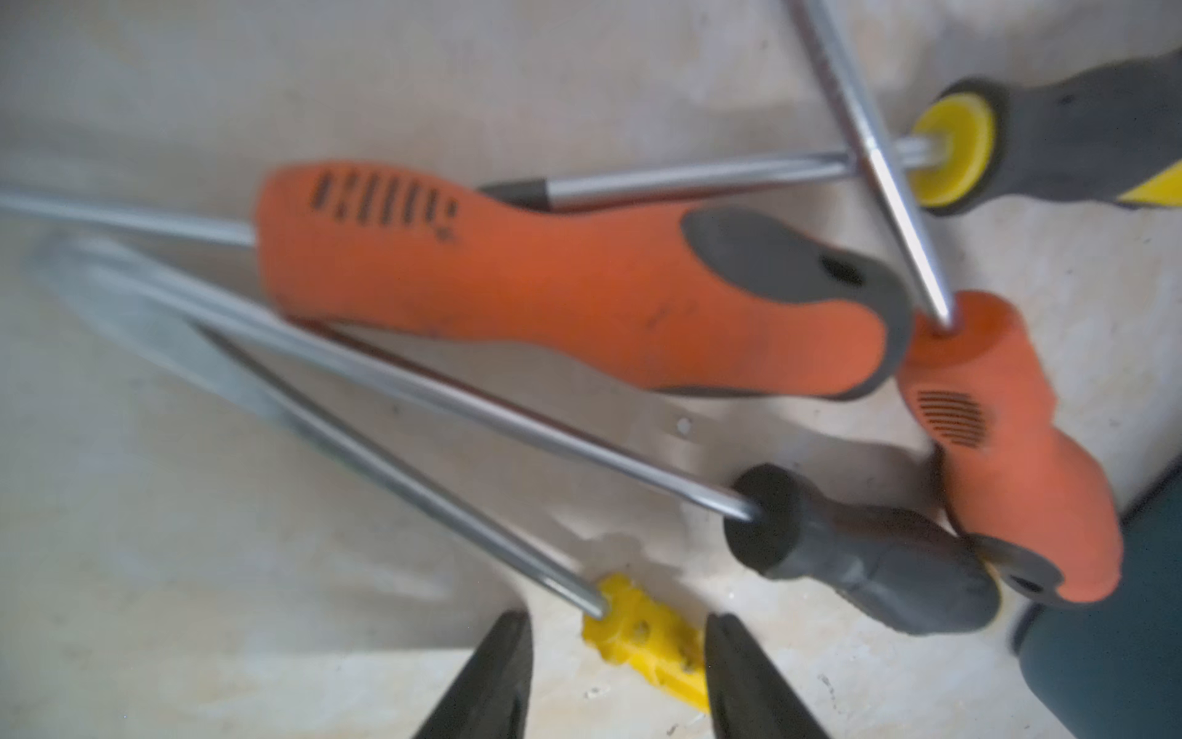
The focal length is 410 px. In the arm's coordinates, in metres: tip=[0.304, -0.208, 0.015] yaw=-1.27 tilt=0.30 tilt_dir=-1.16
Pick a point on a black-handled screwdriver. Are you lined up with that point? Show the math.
Black-handled screwdriver: at (864, 562)
Spot straight below the gripper: (603, 623)
Gap right in the image ≈ 0.051 m
Gap up in the image ≈ 0.019 m
Image right, in the arm's axes = (cos(yaw), sin(yaw)) = (cos(-1.27), sin(-1.27)) = (0.296, -0.955)
Image up, in the arm's axes = (-sin(yaw), cos(yaw)) = (0.955, 0.296)
Move = gap right × image right + gap up × image up = 0.051 × (0.296, -0.955) + 0.019 × (0.955, 0.296) = (0.033, -0.043) m
Target = tip + move = (0.304, -0.208) + (0.033, -0.043) = (0.337, -0.251) m
Length of the move = √(0.033² + (-0.043)²) = 0.054 m
Lined up (within 0.02 m)? 0.054 ≥ 0.02, so no
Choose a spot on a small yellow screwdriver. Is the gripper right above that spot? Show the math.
Small yellow screwdriver: at (645, 639)
Spot straight below the gripper: (603, 623)
Gap right in the image ≈ 0.008 m
Gap up in the image ≈ 0.001 m
Image right, in the arm's axes = (cos(yaw), sin(yaw)) = (cos(-1.27), sin(-1.27)) = (0.296, -0.955)
Image up, in the arm's axes = (-sin(yaw), cos(yaw)) = (0.955, 0.296)
Move = gap right × image right + gap up × image up = 0.008 × (0.296, -0.955) + 0.001 × (0.955, 0.296) = (0.003, -0.007) m
Target = tip + move = (0.304, -0.208) + (0.003, -0.007) = (0.307, -0.215) m
Length of the move = √(0.003² + (-0.007)²) = 0.008 m
Lined up (within 0.02 m)? 0.008 < 0.02, so yes
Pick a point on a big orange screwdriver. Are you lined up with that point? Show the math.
Big orange screwdriver: at (576, 282)
Spot straight below the gripper: (603, 623)
Gap right in the image ≈ -0.008 m
Gap up in the image ≈ 0.076 m
Image right, in the arm's axes = (cos(yaw), sin(yaw)) = (cos(-1.27), sin(-1.27)) = (0.296, -0.955)
Image up, in the arm's axes = (-sin(yaw), cos(yaw)) = (0.955, 0.296)
Move = gap right × image right + gap up × image up = -0.008 × (0.296, -0.955) + 0.076 × (0.955, 0.296) = (0.070, 0.030) m
Target = tip + move = (0.304, -0.208) + (0.070, 0.030) = (0.374, -0.178) m
Length of the move = √(0.070² + 0.030²) = 0.076 m
Lined up (within 0.02 m)? 0.076 ≥ 0.02, so no
